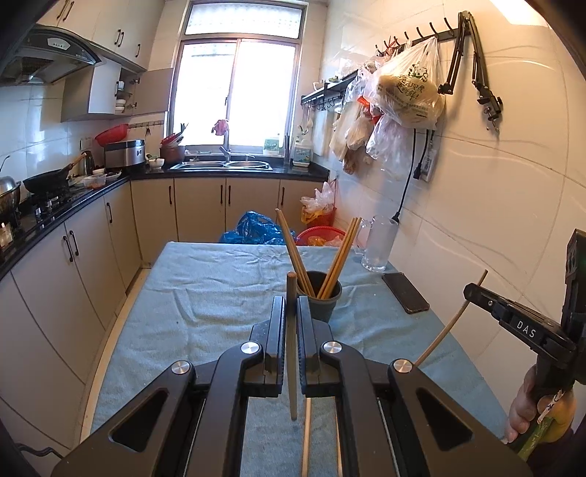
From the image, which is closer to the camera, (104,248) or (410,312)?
(410,312)

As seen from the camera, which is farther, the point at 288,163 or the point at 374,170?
the point at 288,163

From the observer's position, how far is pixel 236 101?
1698mm

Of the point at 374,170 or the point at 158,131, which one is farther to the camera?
the point at 158,131

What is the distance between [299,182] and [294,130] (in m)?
0.631

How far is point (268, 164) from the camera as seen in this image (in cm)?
175.1

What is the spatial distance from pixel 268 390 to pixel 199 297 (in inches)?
16.98

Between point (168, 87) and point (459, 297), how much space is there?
93.25 inches

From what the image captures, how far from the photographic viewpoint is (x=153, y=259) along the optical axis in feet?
5.140

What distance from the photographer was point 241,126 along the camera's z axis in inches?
71.44

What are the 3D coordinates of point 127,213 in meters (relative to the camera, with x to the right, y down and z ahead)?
(-1.143, -0.219, 1.260)

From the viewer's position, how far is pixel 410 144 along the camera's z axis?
68.9cm

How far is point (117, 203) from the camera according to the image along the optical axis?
110.5 cm

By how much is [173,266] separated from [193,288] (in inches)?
4.42

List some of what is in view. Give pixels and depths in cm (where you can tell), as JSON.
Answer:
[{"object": "glass mug", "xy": [379, 243]}, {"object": "blue cloth", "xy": [220, 294], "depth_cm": 47.0}, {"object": "phone", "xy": [405, 292], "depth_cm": 54.3}, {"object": "dark-tipped chopstick", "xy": [291, 330]}, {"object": "dark holder", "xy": [319, 297]}]

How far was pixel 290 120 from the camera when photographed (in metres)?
1.832

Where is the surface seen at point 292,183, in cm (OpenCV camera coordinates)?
(0.9, -42.2, 152.4)

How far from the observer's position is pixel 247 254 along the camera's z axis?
0.632 meters
